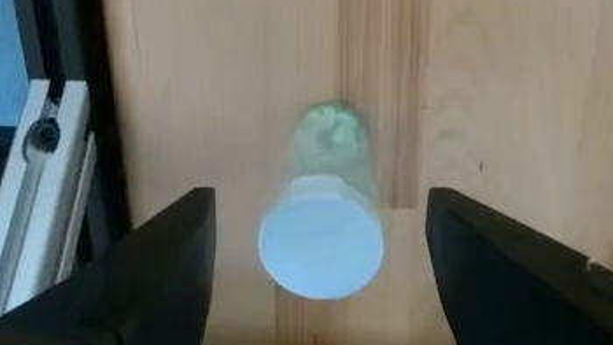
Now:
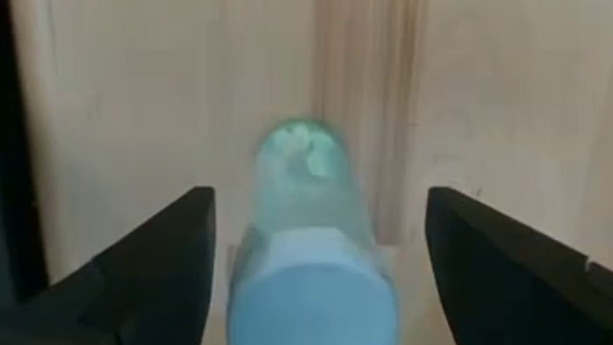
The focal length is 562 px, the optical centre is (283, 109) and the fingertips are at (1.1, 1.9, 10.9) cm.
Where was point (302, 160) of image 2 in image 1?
[328, 137]
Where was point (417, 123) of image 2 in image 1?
[427, 106]
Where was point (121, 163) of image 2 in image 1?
[188, 138]
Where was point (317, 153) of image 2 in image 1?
[341, 130]
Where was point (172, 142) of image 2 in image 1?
[227, 121]
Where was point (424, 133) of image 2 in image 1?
[433, 114]
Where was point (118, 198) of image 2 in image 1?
[186, 166]
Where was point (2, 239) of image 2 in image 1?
[99, 199]
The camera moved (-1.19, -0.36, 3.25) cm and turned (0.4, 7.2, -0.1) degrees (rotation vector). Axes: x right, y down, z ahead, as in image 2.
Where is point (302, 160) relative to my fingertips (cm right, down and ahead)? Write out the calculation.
In image 1: (328, 137)
Lens distortion: small
With the camera's turn undone = (328, 137) rotated by (-0.4, -7.2, 0.1) degrees = (257, 141)
Disparity in x = 257 − 302 = -45 px
Pixels from centre = 257 − 283 = -26 px
Depth = (focal length × move right − pixels from centre × move ahead) / disparity = (562 × (-1.19) − (-26) × 3.25) / (-45) = (-668.78 − (-84.5)) / (-45) = -584.28 / (-45) = 13.0 cm
Right of the camera = (x − centre x) × depth / focal length = (302 − 283) × 13.0 / 562 = 0.4 cm
Down from the camera = (y − centre y) × depth / focal length = (160 − 109) × 13.0 / 562 = 1.2 cm
From the fingertips = (right, down, depth) − fingertips = (0.4, 1.2, 13.0) − (1.1, 1.9, 10.9) = (-0.7, -0.7, 2.1) cm
Is that point where the fingertips would close? no
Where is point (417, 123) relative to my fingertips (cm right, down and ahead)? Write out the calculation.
In image 1: (427, 106)
Lens distortion: small
With the camera's turn undone = (427, 106) rotated by (-0.4, -7.2, 0.1) degrees = (354, 110)
Disparity in x = 354 − 417 = -63 px
Pixels from centre = 354 − 283 = 71 px
Depth = (focal length × move right − pixels from centre × move ahead) / disparity = (562 × (-1.19) − 71 × 3.25) / (-63) = (-668.78 − 230.75) / (-63) = -899.53 / (-63) = 14.3 cm
Right of the camera = (x − centre x) × depth / focal length = (417 − 283) × 14.3 / 562 = 3.4 cm
Down from the camera = (y − centre y) × depth / focal length = (123 − 109) × 14.3 / 562 = 0.4 cm
From the fingertips = (right, down, depth) − fingertips = (3.4, 0.4, 14.3) − (1.1, 1.9, 10.9) = (2.3, -1.5, 3.4) cm
Is that point where the fingertips would close? no
